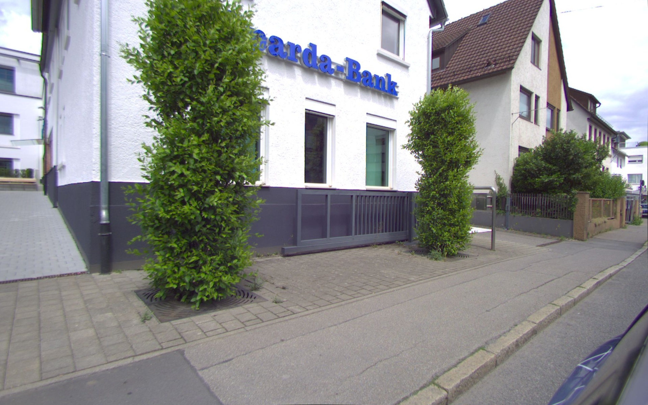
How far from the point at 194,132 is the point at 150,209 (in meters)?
0.97

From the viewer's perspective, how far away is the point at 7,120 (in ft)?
85.4

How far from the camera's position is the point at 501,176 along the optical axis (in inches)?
616

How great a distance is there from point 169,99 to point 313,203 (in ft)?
14.2

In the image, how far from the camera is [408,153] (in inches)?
402

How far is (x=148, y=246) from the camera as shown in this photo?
163 inches

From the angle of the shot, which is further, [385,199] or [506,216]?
[506,216]

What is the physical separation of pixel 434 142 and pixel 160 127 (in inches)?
241

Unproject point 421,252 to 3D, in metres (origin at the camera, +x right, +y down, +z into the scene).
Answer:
(2.35, 1.21, 7.77)

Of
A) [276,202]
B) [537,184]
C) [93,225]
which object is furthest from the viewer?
[537,184]

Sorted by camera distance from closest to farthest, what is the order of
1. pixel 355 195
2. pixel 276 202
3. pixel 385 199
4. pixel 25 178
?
1. pixel 276 202
2. pixel 355 195
3. pixel 385 199
4. pixel 25 178

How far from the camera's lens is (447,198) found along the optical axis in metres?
7.55

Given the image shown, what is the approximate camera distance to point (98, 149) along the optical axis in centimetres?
508

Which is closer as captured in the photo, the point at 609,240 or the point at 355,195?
the point at 355,195

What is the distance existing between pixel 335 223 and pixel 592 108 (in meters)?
30.3

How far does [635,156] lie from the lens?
58311 millimetres

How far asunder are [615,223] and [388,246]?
14647mm

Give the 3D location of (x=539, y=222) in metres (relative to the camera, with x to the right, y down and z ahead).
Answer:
(9.00, 0.92, 13.69)

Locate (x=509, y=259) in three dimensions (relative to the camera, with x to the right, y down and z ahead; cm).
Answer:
(422, 130, 745)

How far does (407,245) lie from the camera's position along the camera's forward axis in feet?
28.7

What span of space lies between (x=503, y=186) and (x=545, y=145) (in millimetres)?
2327

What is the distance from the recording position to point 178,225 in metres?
3.96
